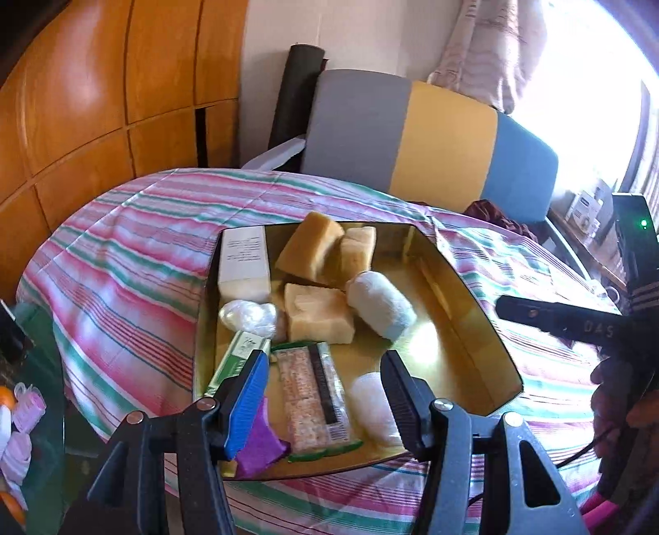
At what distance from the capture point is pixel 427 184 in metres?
0.89

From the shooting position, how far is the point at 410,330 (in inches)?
10.88

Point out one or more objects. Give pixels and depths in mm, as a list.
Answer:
- gold tray (465,312): 260 mm
- white box (243,263): 250 mm
- cracker pack (311,395): 191 mm
- green box (237,358): 196 mm

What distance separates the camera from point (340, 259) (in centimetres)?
29.0

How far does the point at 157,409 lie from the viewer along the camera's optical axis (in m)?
0.18

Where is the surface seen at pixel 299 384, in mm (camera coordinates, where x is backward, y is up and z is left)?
(-198, -79, 20)

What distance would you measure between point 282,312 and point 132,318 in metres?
0.19

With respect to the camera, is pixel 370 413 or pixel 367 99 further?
pixel 367 99

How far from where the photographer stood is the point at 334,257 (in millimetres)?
290

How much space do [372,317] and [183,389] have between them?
19.2 cm

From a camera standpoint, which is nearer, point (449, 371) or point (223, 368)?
point (223, 368)

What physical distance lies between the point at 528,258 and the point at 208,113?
1308 millimetres

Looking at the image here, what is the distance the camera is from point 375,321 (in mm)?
232

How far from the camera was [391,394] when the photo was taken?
3.75 inches

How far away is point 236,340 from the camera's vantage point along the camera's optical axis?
0.21 m

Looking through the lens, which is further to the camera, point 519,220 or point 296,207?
point 519,220

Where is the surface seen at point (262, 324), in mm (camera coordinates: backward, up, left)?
(-229, -34, 56)

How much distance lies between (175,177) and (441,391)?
714 millimetres
